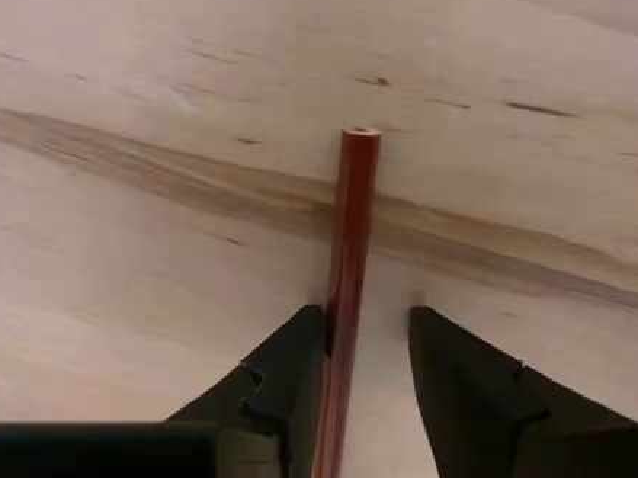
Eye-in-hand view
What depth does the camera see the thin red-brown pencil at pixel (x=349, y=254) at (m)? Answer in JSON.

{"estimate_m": 0.088}

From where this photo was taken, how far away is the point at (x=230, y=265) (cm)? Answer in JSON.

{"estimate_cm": 9.3}

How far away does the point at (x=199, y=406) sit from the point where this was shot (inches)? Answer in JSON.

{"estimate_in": 2.4}

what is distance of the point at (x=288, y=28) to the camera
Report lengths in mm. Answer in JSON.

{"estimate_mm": 78}

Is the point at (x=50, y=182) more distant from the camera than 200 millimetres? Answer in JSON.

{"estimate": false}

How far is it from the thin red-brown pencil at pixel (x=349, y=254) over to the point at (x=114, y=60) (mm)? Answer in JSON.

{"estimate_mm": 54}

